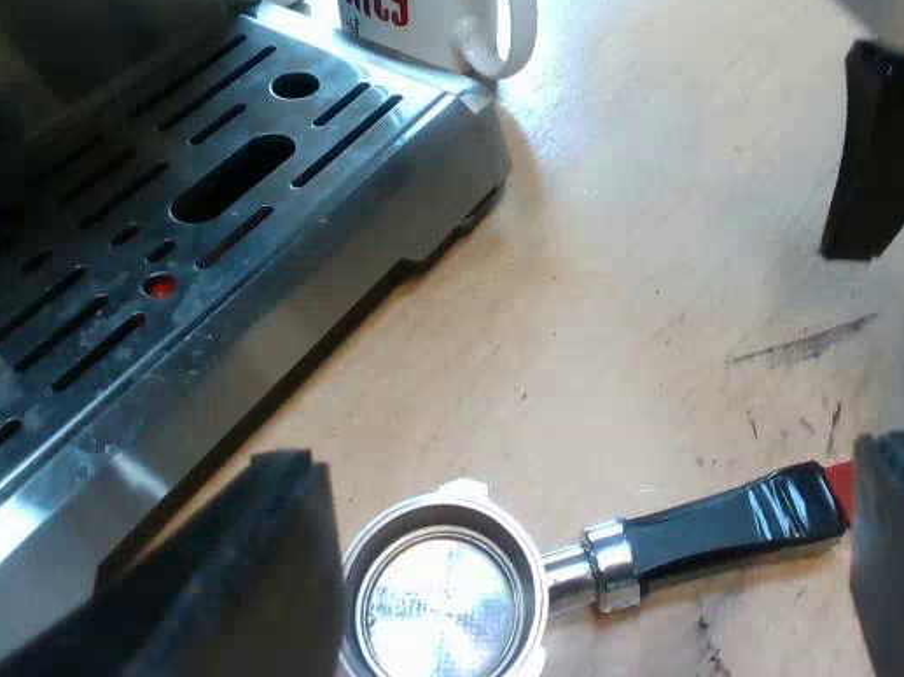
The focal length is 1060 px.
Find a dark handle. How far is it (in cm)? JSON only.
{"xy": [787, 509], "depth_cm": 33.6}
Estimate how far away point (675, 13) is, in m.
0.591
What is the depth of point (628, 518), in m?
0.340
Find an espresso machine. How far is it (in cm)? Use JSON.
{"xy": [219, 174], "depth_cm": 39.0}
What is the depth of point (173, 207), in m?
0.375
